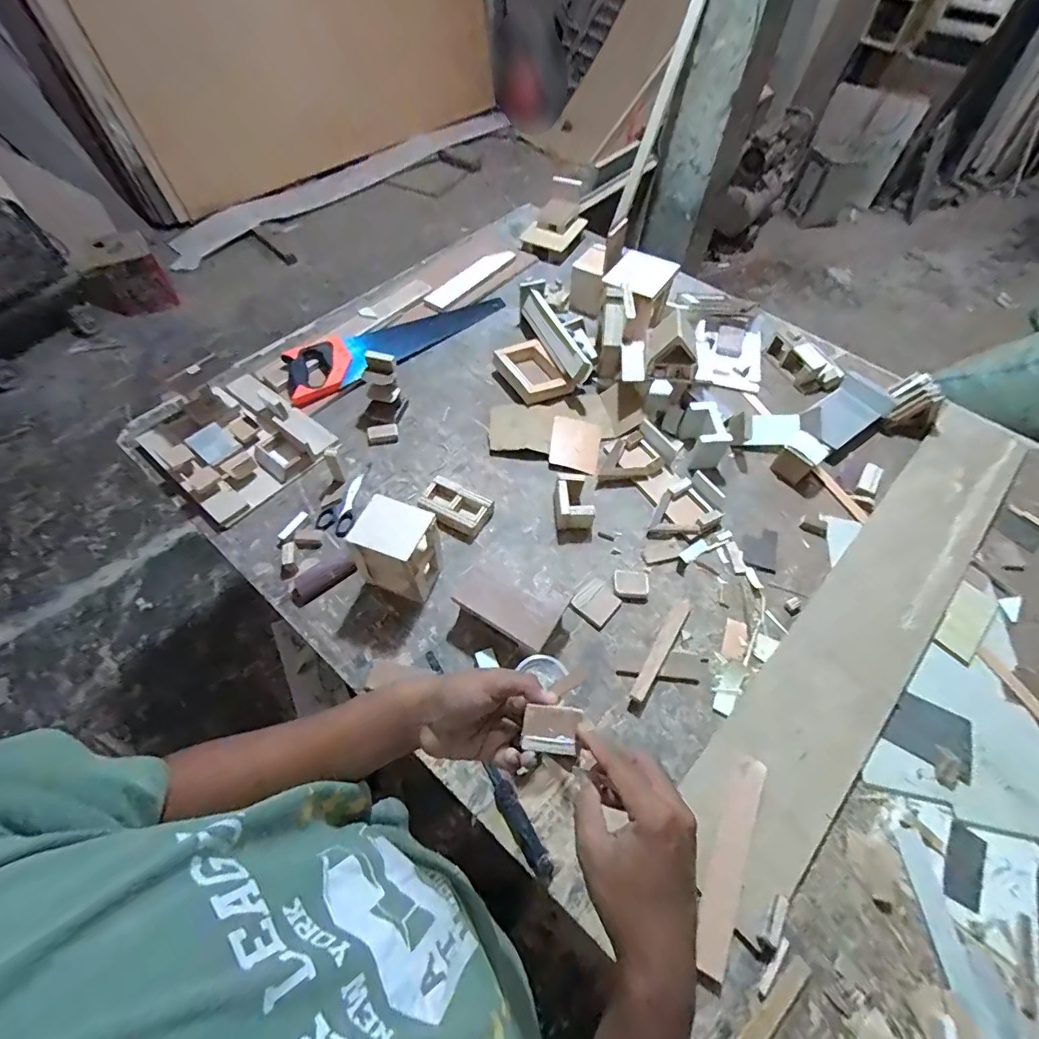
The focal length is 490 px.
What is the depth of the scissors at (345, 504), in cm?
84.3
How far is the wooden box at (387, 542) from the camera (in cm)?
71.8
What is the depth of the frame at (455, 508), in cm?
82.7
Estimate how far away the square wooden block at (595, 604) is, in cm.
75.3
